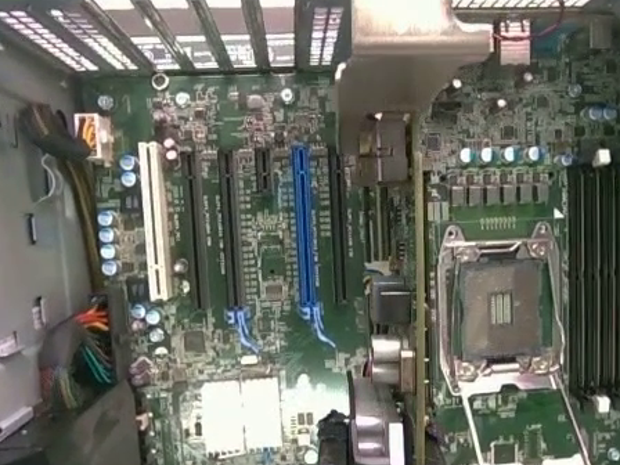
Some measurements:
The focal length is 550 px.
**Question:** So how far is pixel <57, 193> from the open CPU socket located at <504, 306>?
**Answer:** 252 millimetres

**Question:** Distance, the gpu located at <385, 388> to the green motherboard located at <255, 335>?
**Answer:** 189 millimetres

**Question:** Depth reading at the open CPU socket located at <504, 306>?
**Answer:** 319 millimetres

